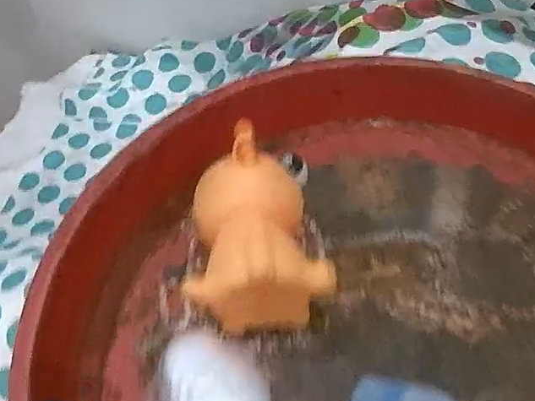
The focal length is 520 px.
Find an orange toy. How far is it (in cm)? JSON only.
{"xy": [258, 279], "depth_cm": 18.3}
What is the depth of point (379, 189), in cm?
26.1
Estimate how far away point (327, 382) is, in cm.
20.7
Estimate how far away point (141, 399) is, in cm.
20.3
